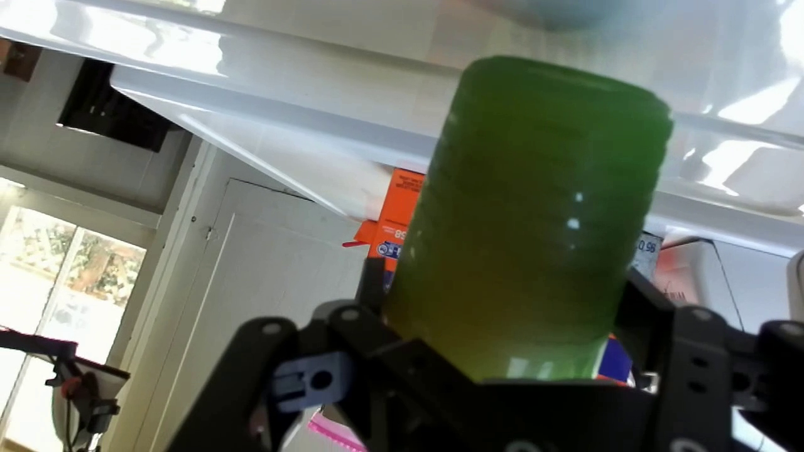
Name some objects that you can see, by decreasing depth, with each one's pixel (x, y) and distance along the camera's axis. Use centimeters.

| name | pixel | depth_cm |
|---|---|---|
| window | [60, 279] | 159.4 |
| white door | [271, 252] | 141.9 |
| orange box | [390, 231] | 38.8 |

